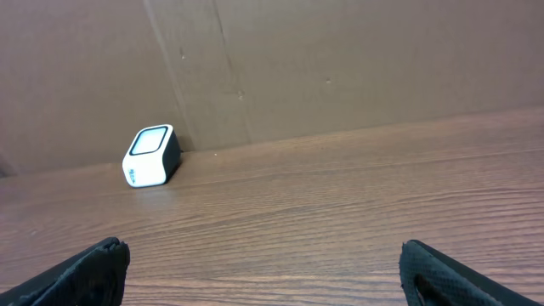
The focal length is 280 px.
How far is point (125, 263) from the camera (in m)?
0.10
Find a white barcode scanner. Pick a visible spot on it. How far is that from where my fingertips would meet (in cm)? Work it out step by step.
Where the fingertips would meet: pixel (269, 253), depth ~ 9.5 cm
White barcode scanner: pixel (151, 160), depth ~ 54.4 cm
Forward = object depth - fingertip depth = 54.4 - 9.5 = 44.9 cm
Right of the fingertips ~ -23.3 cm
Down from the fingertips ~ -1.8 cm
Straight-line distance = sqrt(forward**2 + right**2 + down**2) = sqrt(44.9**2 + (-23.3)**2 + (-1.8)**2) = 50.6 cm
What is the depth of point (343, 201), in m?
0.40
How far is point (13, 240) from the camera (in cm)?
48.9
